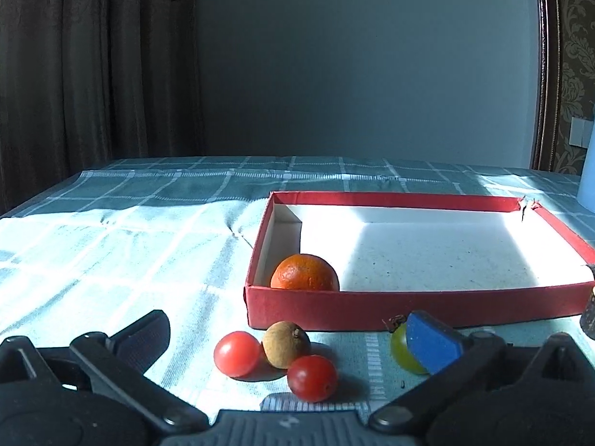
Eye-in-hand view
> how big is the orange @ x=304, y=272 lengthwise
1.6 inches.
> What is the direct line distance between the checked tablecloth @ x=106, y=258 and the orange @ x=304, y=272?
8.2 inches.
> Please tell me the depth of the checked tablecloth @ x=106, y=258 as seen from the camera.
12.4 inches.
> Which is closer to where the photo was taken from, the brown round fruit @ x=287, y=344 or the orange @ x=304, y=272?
The brown round fruit.
